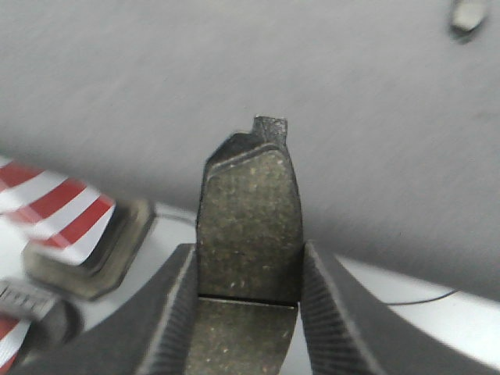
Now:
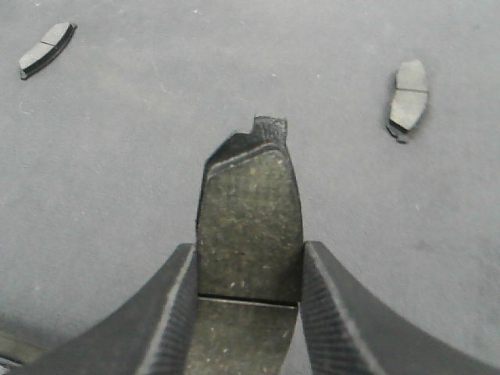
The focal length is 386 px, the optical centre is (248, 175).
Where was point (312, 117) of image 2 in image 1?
[383, 23]
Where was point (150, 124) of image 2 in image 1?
[236, 28]
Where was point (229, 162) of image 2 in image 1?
moved
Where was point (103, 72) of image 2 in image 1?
out of view
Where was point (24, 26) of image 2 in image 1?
out of view
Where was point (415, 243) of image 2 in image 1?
[476, 115]
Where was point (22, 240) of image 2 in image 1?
[132, 112]
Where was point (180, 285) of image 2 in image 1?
on the gripper
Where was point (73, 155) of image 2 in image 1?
[170, 51]
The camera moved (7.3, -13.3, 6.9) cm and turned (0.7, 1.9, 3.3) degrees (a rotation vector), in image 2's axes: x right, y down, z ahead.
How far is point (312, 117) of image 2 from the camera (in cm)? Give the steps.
Same point in image 1: (383, 23)
Lens distortion: small
Without the rotation = (383, 23) rotated by (-0.7, -1.9, -3.3) degrees = (360, 23)
Parallax in y = 23 - 117 = -94 px
Pixels from centre = 23 - 175 = -152 px
Depth = (focal length × move down - pixels from centre × move ahead) / parallax = (386 × (-13.3) - (-152) × 6.9) / (-94) = (-5133.8 - (-1048.8)) / (-94) = -4085 / (-94) = 43.5 cm
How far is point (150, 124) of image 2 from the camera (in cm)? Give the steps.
Same point in image 1: (236, 28)
Lens distortion: small
Without the rotation = (236, 28) rotated by (-0.7, -1.9, -3.3) degrees = (215, 34)
Parallax in y = 34 - 124 = -90 px
Pixels from centre = 34 - 175 = -141 px
Depth = (focal length × move down - pixels from centre × move ahead) / parallax = (386 × (-13.3) - (-141) × 6.9) / (-90) = (-5133.8 - (-972.9)) / (-90) = -4160.9 / (-90) = 46.2 cm
